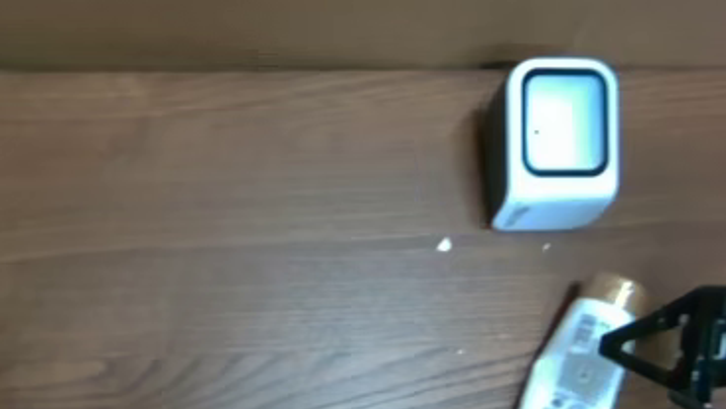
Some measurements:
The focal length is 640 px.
**Camera-wise, point (657, 364) or point (549, 68), which is closer? Format: JSON**
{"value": "point (657, 364)"}

**Depth comparison between point (227, 14) and point (661, 172): which is farther? Format: JSON**
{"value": "point (661, 172)"}

**From the camera, how far is point (172, 245)? Use centimeters. Format: JSON**
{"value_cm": 50.7}

**What's the camera's distance to point (630, 192)? Use centimeters. Format: JSON**
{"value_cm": 60.1}

